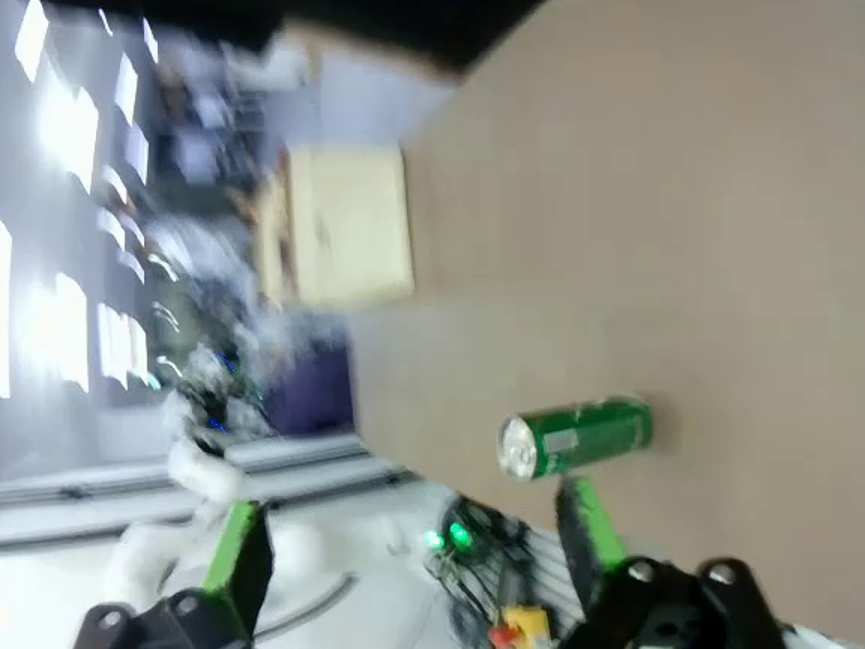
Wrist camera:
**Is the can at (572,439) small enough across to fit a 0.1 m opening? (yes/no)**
yes

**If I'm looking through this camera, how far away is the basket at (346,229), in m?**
0.84 m

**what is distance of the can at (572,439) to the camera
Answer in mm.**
397 mm

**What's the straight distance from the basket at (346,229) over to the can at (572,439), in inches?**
22 in

